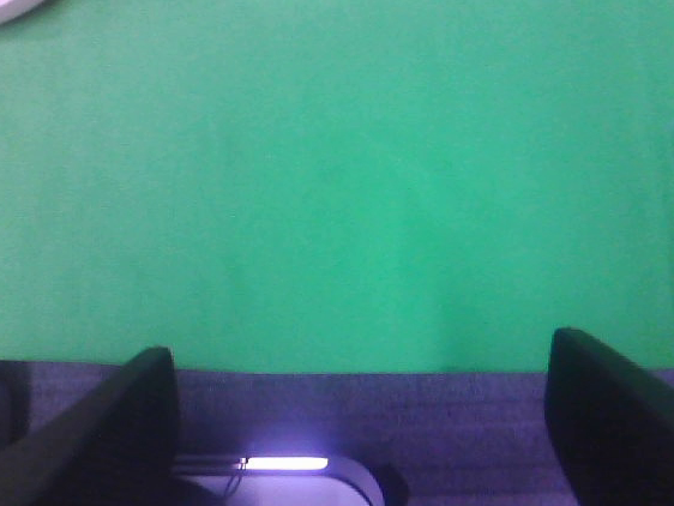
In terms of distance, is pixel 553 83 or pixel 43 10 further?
pixel 43 10

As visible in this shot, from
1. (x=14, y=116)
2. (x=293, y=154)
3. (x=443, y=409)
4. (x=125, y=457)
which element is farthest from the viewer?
(x=14, y=116)

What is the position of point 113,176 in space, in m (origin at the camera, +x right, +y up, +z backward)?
(-0.131, 0.045, -0.356)

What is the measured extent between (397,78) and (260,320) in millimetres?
158

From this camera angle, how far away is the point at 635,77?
32.4cm

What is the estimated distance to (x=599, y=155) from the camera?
321 millimetres

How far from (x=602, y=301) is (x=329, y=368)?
5.78 inches

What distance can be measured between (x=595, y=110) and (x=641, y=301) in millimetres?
105

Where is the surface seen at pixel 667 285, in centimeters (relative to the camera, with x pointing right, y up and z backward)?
(17.0, -1.7, -30.8)

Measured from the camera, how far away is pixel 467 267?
322 mm

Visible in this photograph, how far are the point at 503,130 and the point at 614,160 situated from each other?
0.199 ft

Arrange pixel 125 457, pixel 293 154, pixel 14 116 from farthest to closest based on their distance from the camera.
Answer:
pixel 14 116
pixel 293 154
pixel 125 457

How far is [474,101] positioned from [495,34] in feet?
0.136

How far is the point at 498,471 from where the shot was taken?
12.49 inches

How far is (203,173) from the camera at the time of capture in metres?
0.349

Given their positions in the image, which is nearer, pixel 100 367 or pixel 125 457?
pixel 125 457

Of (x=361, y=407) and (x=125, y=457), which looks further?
(x=361, y=407)

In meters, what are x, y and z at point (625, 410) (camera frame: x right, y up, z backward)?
(0.043, -0.024, -0.091)

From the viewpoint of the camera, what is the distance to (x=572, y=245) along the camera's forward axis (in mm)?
317

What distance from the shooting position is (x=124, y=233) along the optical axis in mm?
350

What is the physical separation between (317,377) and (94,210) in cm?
16.2

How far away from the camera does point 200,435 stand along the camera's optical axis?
1.092ft

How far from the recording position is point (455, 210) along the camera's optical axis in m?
0.327
